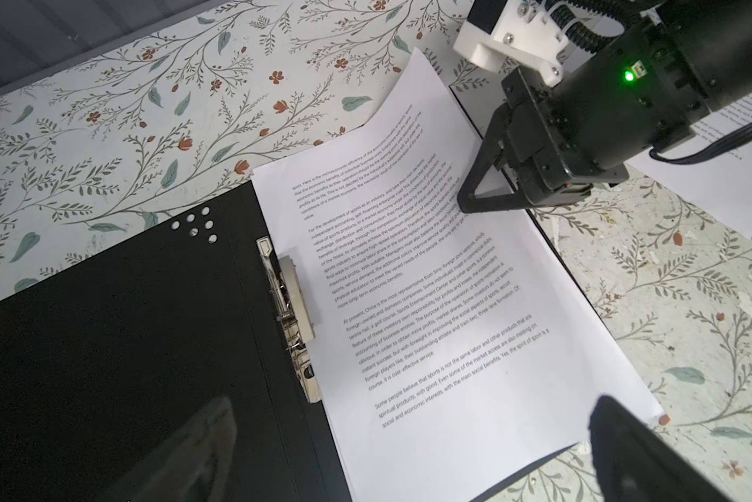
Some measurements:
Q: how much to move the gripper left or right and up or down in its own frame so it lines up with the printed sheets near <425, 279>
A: right by 0.6 in / down by 3.7 in
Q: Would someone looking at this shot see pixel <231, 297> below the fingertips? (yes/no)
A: no
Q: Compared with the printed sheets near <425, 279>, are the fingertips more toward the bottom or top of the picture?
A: bottom
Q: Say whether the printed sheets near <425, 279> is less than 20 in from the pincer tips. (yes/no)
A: yes
